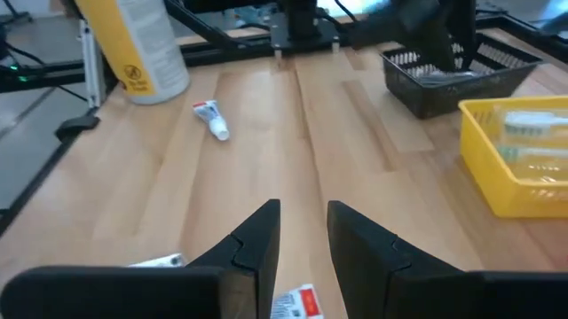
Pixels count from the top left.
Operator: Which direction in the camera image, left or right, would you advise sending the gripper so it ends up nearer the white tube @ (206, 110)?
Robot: left
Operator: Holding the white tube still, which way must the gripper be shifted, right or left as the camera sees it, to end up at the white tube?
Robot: left
